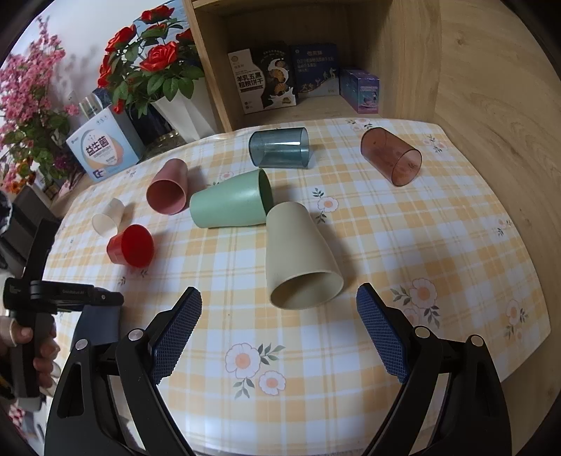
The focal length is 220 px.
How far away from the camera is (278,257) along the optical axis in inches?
7.65

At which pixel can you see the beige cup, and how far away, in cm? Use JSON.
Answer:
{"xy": [298, 256], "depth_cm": 18.3}

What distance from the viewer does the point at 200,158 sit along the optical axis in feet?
1.44

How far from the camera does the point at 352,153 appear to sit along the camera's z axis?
0.37 m

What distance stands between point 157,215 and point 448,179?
1.758 feet

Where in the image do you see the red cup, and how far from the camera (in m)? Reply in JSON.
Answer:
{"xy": [131, 246], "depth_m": 0.265}

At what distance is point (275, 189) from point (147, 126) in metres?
0.62

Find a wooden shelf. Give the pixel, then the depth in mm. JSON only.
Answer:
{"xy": [316, 108], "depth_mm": 571}

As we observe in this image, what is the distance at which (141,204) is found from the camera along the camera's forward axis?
0.39 meters

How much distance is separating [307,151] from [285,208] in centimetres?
16.9

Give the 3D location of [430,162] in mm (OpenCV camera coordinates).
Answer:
(294, -135, 325)

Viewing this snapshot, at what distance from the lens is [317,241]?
19.8 centimetres

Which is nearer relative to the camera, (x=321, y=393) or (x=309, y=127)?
(x=321, y=393)

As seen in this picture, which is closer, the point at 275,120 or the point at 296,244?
the point at 296,244

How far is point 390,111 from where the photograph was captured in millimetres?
440

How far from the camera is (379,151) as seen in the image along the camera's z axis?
0.29m

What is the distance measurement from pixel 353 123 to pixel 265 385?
0.52 meters

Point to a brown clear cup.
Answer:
(391,156)

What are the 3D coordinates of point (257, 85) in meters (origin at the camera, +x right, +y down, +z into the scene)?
(-0.057, -0.441, 0.539)

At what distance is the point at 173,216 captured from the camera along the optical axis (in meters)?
0.34

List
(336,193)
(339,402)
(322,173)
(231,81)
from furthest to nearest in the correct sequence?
(231,81) > (322,173) > (336,193) > (339,402)
